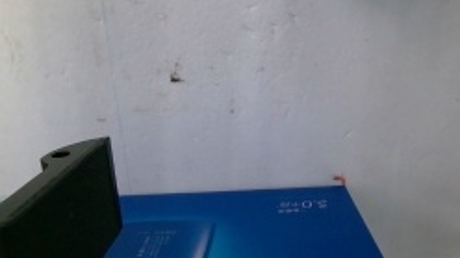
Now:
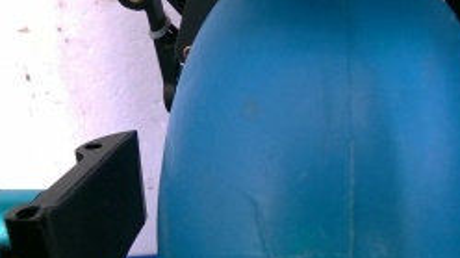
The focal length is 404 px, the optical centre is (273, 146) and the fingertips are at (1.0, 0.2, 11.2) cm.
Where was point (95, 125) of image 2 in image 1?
[175, 33]
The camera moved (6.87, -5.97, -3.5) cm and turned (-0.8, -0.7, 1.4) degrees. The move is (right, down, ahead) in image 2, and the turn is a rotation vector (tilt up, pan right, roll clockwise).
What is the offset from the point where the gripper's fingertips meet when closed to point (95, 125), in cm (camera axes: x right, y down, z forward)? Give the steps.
Same point in image 1: (175, 33)
Lens distortion: small
Corrected for the turn = (175, 33) rotated by (0.8, 0.7, -1.4) degrees = (177, 30)
Disparity in y = 30 − 125 = -95 px
Pixels from centre = 30 − 146 = -116 px
Depth = (focal length × move down − pixels from centre × move ahead) ÷ disparity = (404 × (-5.97) − (-116) × (-3.5)) ÷ (-95) = (-2411.88 − 406) ÷ (-95) = -2817.88 ÷ (-95) = 29.7 cm
Right of the camera = (x − centre x) × depth ÷ focal length = (95 − 273) × 29.7 ÷ 404 = -13.1 cm
Down from the camera = (y − centre y) × depth ÷ focal length = (125 − 146) × 29.7 ÷ 404 = -1.5 cm
Offset = (right, down, depth) − fingertips = (-13.1, -1.5, 29.7) − (1.0, 0.2, 11.2) = (-14.1, -1.7, 18.5) cm
Would closing now pinch that exact spot? no
